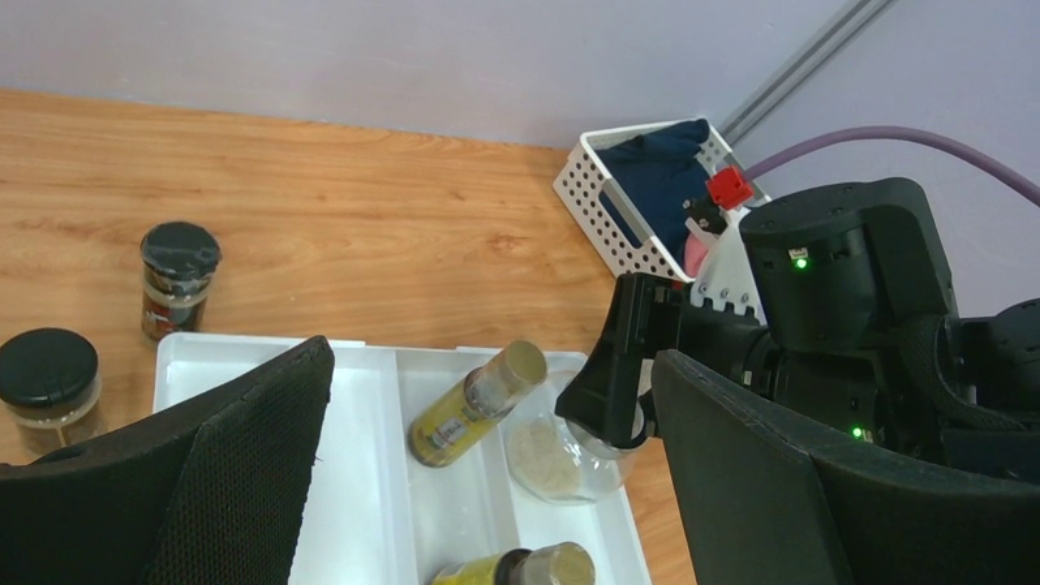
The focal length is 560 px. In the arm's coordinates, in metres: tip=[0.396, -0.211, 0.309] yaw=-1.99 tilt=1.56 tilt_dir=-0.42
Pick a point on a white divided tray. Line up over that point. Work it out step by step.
White divided tray: pixel (404, 519)
Spot straight below the gripper: (293, 574)
Offset right in the picture ≈ 0.064 m
Offset up in the picture ≈ 0.041 m
Picture right, in the arm's axes = (cos(yaw), sin(yaw)) = (cos(-1.99), sin(-1.99)) = (-0.407, -0.913)
Picture up, in the arm's axes = (-sin(yaw), cos(yaw)) = (0.913, -0.407)
Move = offset right × picture right + offset up × picture up = 0.064 × (-0.407, -0.913) + 0.041 × (0.913, -0.407) = (0.011, -0.075) m
New position = tip + move = (0.396, -0.211) + (0.011, -0.075) = (0.407, -0.286) m
Length of the move = √(0.011² + (-0.075)²) = 0.076 m
Lined up before moving (within 0.02 m)? 0.076 ≥ 0.02, so no
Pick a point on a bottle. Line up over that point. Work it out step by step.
Bottle: pixel (485, 395)
Spot straight below the gripper: (293, 574)
Offset right in the picture ≈ 0.073 m
Offset up in the picture ≈ 0.087 m
Picture right, in the arm's axes = (cos(yaw), sin(yaw)) = (cos(-1.99), sin(-1.99)) = (-0.407, -0.913)
Picture up, in the arm's axes = (-sin(yaw), cos(yaw)) = (0.913, -0.407)
Move = offset right × picture right + offset up × picture up = 0.073 × (-0.407, -0.913) + 0.087 × (0.913, -0.407) = (0.050, -0.102) m
New position = tip + move = (0.396, -0.211) + (0.050, -0.102) = (0.446, -0.313) m
Length of the move = √(0.050² + (-0.102)²) = 0.114 m
Lined up before moving (within 0.02 m)? 0.114 ≥ 0.02, so no
